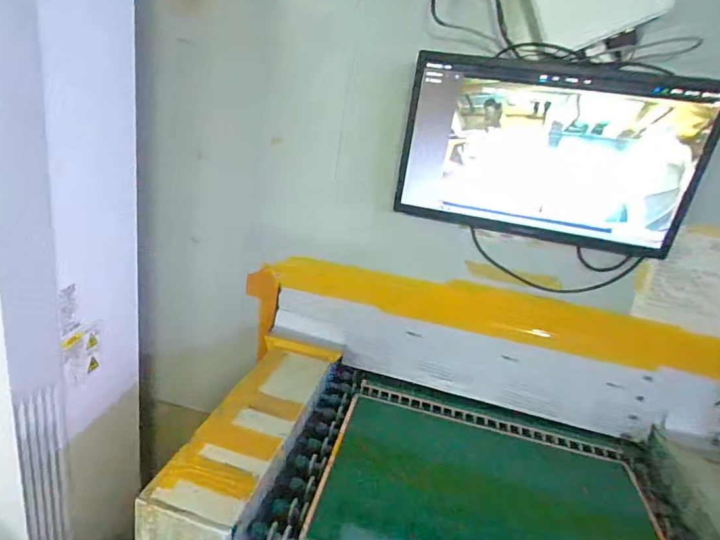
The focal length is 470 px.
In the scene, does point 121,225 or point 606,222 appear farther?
point 606,222

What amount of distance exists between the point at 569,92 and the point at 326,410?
0.79 m

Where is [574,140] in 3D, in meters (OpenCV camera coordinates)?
(0.400, -0.242, 0.919)

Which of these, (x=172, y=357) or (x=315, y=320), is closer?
(x=315, y=320)

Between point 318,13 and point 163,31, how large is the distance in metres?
0.38

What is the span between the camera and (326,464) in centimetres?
86.7

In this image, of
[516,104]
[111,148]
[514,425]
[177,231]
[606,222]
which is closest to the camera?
[111,148]

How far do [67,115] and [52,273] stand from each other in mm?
261

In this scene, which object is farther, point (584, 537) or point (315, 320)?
point (315, 320)

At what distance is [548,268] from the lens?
110.1 cm

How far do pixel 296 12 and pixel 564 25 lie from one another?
550 millimetres

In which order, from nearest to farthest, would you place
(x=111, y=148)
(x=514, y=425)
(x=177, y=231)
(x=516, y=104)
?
(x=111, y=148) < (x=516, y=104) < (x=514, y=425) < (x=177, y=231)

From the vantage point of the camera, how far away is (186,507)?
0.63 m

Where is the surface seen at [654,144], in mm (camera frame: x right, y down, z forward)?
(531, -228, 900)

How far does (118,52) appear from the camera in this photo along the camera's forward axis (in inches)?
31.96

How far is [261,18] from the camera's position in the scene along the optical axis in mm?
1060

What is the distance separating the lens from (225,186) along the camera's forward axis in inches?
48.24

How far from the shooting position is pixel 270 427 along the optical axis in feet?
2.70

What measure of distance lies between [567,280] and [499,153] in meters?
0.35

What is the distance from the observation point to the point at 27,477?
2.519ft

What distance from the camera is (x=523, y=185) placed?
3.214ft

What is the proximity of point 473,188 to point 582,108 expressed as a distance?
0.23m

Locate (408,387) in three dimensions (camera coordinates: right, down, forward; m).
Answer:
(0.116, 0.287, 1.159)
